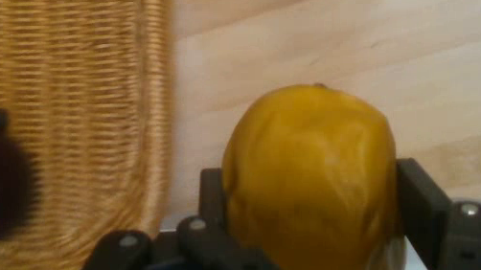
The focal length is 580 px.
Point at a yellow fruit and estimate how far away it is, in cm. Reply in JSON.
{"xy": [309, 158], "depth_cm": 15.4}
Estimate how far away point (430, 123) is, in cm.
31.0
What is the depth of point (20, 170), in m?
0.36
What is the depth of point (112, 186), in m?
0.36
